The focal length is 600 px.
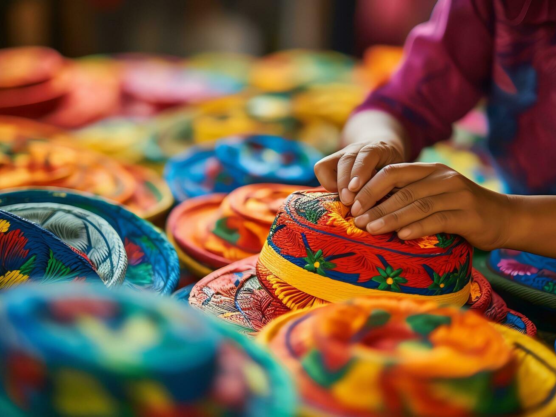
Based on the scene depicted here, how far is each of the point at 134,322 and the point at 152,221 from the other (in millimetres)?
807

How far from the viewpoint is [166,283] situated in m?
0.99

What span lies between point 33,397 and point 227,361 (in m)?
0.15

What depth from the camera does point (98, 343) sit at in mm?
452

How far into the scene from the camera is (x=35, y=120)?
1.98 meters

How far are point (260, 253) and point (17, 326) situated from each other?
1.80 feet

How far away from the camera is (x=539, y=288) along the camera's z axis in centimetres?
101

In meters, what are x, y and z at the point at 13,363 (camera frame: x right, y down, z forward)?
(-0.19, 0.11, 0.44)

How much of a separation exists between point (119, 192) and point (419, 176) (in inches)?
28.4

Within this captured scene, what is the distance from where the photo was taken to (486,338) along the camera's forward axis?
0.57 metres

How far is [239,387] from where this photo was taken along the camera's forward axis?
486 millimetres

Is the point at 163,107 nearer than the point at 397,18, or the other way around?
the point at 163,107

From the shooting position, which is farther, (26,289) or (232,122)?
(232,122)

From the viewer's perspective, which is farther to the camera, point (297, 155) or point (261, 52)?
point (261, 52)

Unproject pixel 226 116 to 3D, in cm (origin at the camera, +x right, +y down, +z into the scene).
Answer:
(-16, -29, 195)

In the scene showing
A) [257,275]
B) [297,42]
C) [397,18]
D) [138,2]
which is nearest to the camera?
[257,275]

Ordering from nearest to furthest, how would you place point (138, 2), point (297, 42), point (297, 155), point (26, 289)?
point (26, 289)
point (297, 155)
point (297, 42)
point (138, 2)

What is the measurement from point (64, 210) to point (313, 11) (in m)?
3.33

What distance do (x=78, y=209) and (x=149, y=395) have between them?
2.12 feet

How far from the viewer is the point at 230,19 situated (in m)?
5.95

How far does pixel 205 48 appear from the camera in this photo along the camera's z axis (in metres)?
5.40

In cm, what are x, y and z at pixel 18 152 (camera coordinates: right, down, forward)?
(-61, -13, 146)

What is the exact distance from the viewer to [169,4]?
5.90 metres
